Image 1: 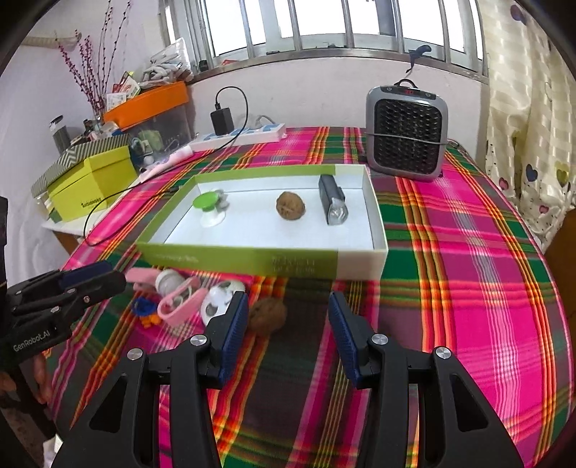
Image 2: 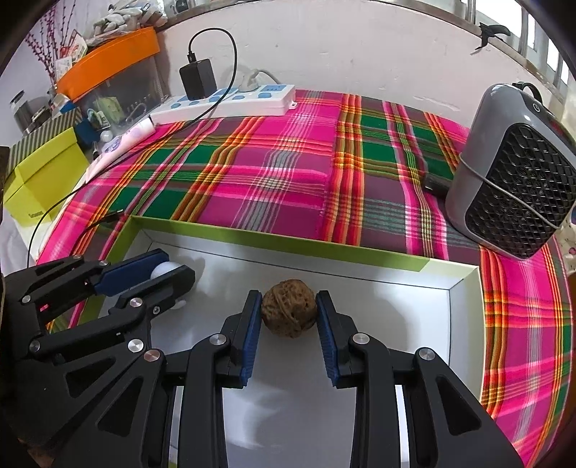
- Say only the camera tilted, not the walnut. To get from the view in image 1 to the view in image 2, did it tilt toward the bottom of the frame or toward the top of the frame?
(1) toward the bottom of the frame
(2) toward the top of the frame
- (2) toward the top of the frame
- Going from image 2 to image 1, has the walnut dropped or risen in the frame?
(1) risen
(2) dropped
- (1) risen
